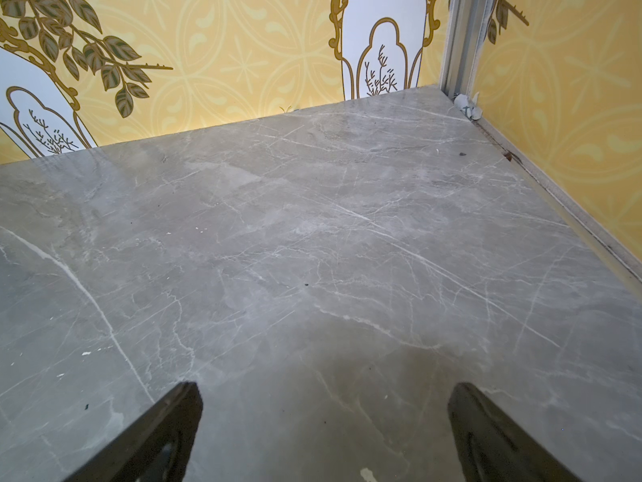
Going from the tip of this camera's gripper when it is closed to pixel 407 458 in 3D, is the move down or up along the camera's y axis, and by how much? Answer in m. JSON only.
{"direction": "down", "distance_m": 0.053}

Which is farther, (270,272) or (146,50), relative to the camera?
(146,50)

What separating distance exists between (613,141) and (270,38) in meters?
0.406

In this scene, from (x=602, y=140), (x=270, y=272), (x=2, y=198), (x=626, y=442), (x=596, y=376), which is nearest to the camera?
(x=626, y=442)

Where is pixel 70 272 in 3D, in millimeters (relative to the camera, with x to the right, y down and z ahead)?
(-242, 28, 260)

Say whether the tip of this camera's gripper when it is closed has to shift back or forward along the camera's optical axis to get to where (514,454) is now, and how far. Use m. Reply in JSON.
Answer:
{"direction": "back", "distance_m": 0.029}

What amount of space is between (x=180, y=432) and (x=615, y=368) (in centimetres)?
22.3

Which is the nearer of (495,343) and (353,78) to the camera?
(495,343)

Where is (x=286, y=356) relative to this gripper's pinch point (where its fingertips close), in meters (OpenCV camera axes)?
(-0.023, 0.021, 0.085)

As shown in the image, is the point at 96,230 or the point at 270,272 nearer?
the point at 270,272

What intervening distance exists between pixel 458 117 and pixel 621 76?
0.156 meters

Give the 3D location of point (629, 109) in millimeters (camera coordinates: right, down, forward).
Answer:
(257, -102, 227)

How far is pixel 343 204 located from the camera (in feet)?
0.905

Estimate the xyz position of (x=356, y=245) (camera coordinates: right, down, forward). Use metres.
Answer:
(0.031, 0.004, 0.237)

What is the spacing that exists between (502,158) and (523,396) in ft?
0.778

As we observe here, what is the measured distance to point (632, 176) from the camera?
0.753 ft

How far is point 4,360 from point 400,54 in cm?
53.6

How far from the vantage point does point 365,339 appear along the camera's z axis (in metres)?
0.182

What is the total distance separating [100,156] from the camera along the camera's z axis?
1.397ft

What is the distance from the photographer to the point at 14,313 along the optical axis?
0.770 feet

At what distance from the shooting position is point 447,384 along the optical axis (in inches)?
6.25

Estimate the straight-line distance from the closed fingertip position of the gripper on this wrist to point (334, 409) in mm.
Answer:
74

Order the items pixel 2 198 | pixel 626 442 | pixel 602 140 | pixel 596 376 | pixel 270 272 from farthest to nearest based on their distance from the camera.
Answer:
pixel 2 198 > pixel 602 140 > pixel 270 272 > pixel 596 376 > pixel 626 442

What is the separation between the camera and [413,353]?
0.173 m

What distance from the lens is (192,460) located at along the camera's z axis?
0.149 m

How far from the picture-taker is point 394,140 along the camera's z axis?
1.133 ft

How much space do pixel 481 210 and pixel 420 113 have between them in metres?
0.195
